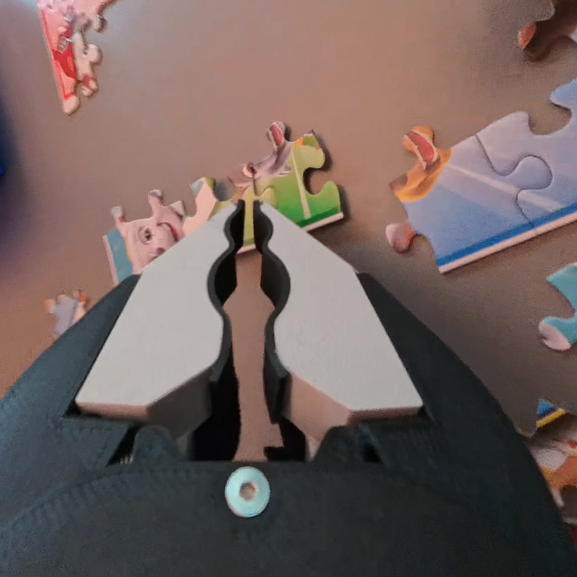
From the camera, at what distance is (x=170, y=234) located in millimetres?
187

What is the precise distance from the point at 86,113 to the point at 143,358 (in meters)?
0.202

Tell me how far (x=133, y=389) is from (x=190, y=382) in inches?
0.41

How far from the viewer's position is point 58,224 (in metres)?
0.226

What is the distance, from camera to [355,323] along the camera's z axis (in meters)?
0.084

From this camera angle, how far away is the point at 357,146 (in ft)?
0.465

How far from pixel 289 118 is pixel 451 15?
0.067 metres

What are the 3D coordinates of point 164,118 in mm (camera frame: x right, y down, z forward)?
(-68, -92, 177)

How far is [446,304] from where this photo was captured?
0.461ft

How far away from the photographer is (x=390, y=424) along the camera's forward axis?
0.067 m

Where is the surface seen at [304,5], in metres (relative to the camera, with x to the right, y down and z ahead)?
(0.006, -0.120, 0.139)

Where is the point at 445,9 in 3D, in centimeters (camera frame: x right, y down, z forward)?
(5.5, -9.9, 12.1)

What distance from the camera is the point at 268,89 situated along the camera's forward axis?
15.2 cm

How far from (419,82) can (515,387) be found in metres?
0.113

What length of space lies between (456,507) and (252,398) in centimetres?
13.6

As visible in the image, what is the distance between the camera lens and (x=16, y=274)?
0.254 m

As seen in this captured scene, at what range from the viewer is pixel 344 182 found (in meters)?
0.146
